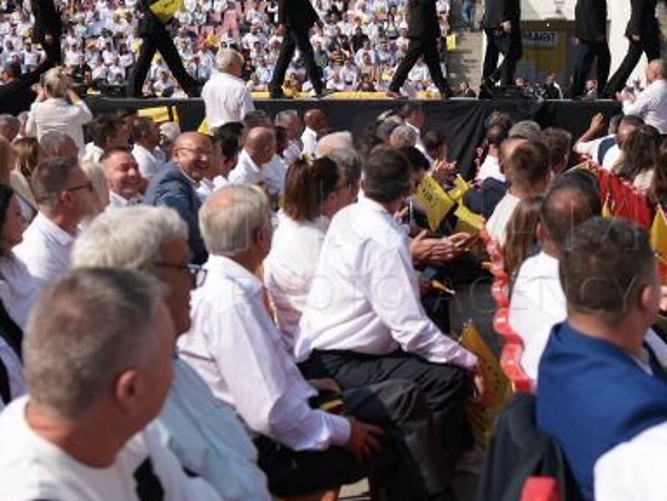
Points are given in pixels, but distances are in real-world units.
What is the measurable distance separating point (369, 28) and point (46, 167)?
2350cm

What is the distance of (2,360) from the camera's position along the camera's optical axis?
3586 millimetres

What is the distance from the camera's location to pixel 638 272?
2363mm

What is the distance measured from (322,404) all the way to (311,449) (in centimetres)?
29

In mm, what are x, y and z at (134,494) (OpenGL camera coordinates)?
(-375, -466, -1954)

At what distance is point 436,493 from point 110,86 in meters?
11.5

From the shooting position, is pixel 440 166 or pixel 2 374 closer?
pixel 2 374

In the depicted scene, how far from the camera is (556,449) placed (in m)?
2.11

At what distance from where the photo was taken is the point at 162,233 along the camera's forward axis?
262cm

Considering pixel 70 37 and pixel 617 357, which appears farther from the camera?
pixel 70 37

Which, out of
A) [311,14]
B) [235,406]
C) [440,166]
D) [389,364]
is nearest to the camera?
[235,406]

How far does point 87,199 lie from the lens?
461 cm

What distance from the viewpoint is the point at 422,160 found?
695 centimetres

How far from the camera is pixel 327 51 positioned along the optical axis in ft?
84.3

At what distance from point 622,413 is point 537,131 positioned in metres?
5.26

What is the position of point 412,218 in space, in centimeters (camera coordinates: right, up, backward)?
(56, 22, -689)

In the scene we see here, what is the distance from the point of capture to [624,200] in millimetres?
6732

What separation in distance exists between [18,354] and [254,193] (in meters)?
1.07

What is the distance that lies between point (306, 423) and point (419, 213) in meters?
3.93

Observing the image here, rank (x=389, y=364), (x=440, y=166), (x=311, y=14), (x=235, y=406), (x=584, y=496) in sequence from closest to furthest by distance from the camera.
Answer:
(x=584, y=496), (x=235, y=406), (x=389, y=364), (x=440, y=166), (x=311, y=14)

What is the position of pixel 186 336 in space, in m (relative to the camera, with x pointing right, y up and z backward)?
(-0.49, -0.29, -3.41)

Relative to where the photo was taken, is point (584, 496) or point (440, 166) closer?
point (584, 496)

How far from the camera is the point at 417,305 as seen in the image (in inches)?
159
